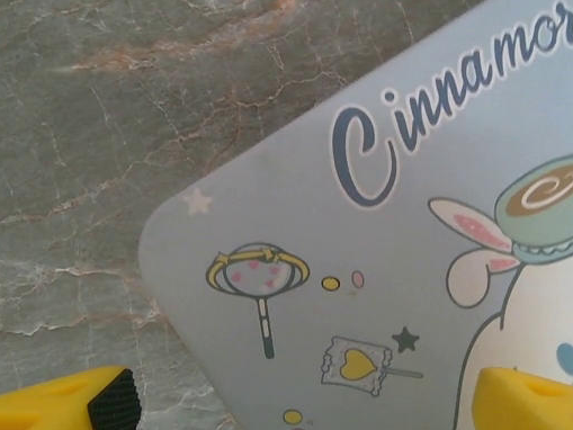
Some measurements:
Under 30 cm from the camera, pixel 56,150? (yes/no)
yes
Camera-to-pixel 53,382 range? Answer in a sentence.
Looking through the camera, pixel 53,382 is about 8 cm away.
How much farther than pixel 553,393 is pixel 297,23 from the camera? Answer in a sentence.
Pixel 297,23 is more remote from the camera than pixel 553,393 by 11 cm.
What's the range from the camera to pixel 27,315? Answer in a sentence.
From where the picture was taken, pixel 27,315 is about 17 cm away.
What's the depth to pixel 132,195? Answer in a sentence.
In this image, the depth of pixel 132,195 is roughly 17 cm.
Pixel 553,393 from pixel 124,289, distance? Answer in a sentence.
A string stretched from pixel 553,393 to pixel 124,289 would measure 15 cm.
